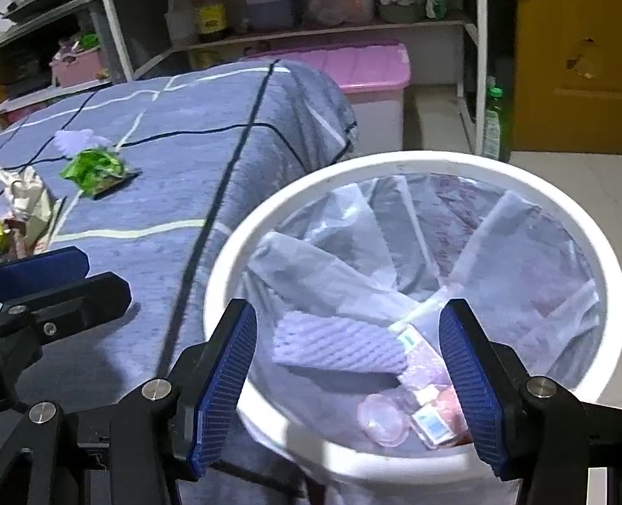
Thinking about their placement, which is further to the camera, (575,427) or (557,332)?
(557,332)

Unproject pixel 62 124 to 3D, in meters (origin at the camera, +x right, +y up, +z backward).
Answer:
(-0.388, 0.184, -0.525)

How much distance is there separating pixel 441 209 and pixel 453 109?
1.243 meters

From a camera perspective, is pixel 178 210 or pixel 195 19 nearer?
pixel 178 210

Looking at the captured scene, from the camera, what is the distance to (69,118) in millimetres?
538

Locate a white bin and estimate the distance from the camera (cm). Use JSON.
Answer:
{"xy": [609, 265], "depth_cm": 18.8}

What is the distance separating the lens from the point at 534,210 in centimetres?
25.8

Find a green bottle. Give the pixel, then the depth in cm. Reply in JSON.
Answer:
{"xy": [494, 123], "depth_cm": 100.3}

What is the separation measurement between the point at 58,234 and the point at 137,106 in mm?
261

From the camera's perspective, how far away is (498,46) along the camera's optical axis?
3.248 ft

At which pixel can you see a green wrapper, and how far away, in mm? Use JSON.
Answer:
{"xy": [95, 169], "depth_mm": 323}

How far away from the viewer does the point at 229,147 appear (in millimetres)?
360

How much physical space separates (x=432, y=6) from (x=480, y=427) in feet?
4.099

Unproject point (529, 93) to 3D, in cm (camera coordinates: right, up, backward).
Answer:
(62.8, 45.0, -99.3)

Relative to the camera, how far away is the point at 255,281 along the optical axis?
0.269 metres

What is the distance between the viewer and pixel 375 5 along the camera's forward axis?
1.084 m

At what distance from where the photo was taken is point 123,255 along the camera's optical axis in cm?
27.5

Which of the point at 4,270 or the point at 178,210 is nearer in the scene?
the point at 4,270

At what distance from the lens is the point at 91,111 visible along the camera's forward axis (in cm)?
53.5

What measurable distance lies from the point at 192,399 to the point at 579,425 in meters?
0.077

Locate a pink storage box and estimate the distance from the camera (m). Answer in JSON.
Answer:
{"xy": [366, 73], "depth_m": 0.950}
